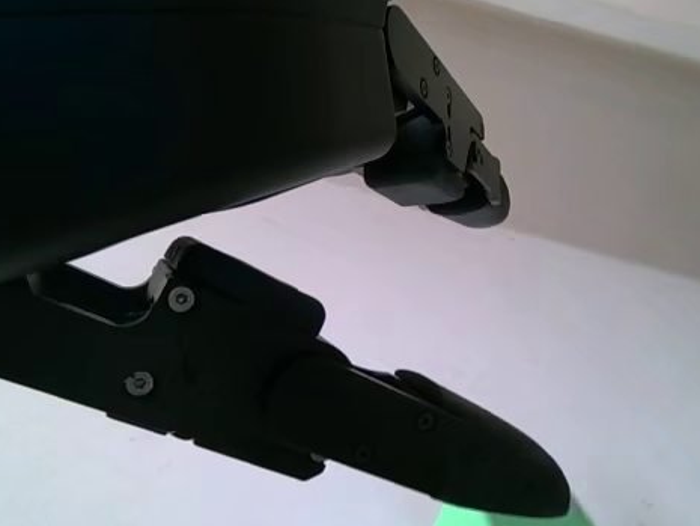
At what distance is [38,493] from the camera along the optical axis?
0.232m

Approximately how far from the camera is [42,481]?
9.37 inches

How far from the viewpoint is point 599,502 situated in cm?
29.5

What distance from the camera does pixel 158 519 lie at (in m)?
0.236
